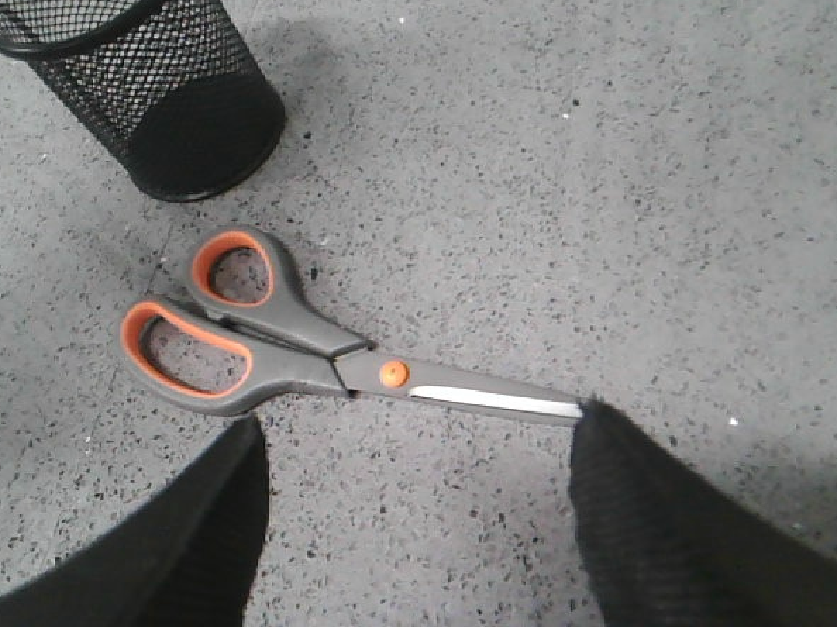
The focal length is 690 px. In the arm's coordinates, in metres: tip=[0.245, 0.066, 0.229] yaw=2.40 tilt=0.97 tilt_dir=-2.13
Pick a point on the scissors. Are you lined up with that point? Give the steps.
Scissors: at (295, 351)
Spot straight below the gripper: (532, 580)
Offset right in the image ≈ -0.077 m
Offset up in the image ≈ 0.083 m
Image right, in the arm's axes = (cos(yaw), sin(yaw)) = (cos(2.40), sin(2.40)) = (-0.737, 0.675)
Image up, in the arm's axes = (-sin(yaw), cos(yaw)) = (-0.675, -0.737)
Move = offset right × image right + offset up × image up = -0.077 × (-0.737, 0.675) + 0.083 × (-0.675, -0.737) = (0.001, -0.113) m
New position = tip + move = (0.245, 0.066) + (0.001, -0.113) = (0.246, -0.047) m
Length of the move = √(0.001² + (-0.113)²) = 0.113 m
Lined up (within 0.02 m)? 0.113 ≥ 0.02, so no
